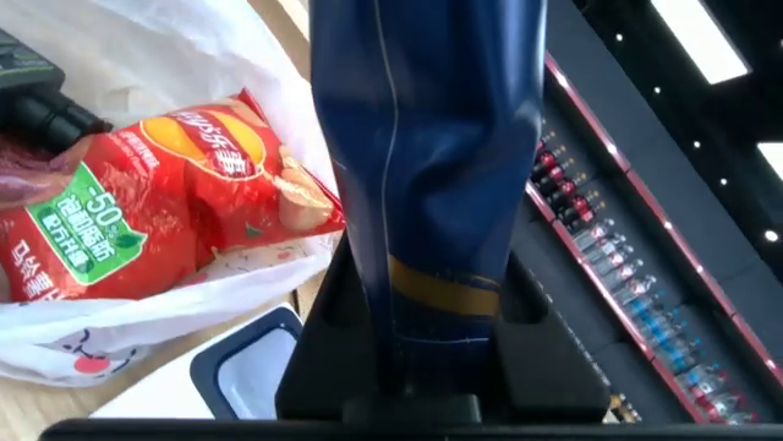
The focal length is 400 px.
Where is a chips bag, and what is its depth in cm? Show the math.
Pixel: (189, 189)
Endpoints: (134, 125), (184, 277)
Apparent size = sqrt((184 - 134)^2 + (277 - 125)^2) = 160 px
Real size: about 9.8 cm
Depth = focal length * real size / apparent size = 400 * 9.8 / 160 = 24.5 cm
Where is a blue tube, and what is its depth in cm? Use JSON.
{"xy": [428, 65], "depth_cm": 4.6}
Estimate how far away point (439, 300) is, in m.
0.065
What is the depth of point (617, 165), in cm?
192.5
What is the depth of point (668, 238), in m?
1.928
